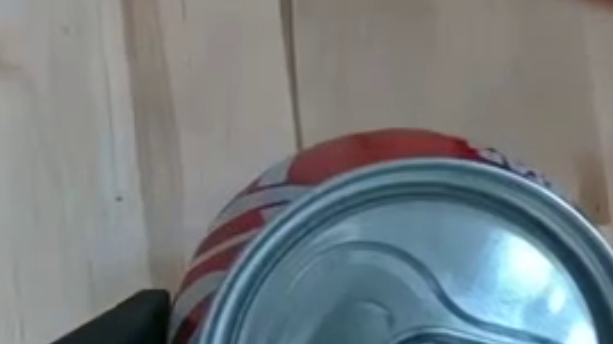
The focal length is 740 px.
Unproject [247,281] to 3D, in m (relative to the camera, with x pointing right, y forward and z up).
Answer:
(-0.007, 0.087, -0.013)

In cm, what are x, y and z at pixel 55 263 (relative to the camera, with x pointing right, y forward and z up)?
(-6.7, 20.4, -2.5)

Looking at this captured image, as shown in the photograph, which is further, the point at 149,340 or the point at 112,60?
the point at 112,60

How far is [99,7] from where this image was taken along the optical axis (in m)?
0.209

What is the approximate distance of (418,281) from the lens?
88 millimetres

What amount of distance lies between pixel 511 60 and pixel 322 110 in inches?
2.21

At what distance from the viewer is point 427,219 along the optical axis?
8.9 cm

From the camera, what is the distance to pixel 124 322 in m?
0.093

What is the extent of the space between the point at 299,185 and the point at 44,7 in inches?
5.60

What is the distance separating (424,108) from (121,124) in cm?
8.4

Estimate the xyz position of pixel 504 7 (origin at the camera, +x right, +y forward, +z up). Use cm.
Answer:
(5.7, 21.2, 4.7)

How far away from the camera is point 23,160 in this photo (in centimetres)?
20.6

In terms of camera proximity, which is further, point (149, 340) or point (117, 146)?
point (117, 146)

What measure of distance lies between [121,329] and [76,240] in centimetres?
12.1

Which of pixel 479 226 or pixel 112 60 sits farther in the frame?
pixel 112 60

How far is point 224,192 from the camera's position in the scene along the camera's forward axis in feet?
0.677

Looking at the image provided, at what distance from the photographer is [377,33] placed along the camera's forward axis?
0.211 metres

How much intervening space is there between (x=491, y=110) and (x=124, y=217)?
107mm

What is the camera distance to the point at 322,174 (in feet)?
0.302

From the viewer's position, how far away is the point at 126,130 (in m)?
0.207
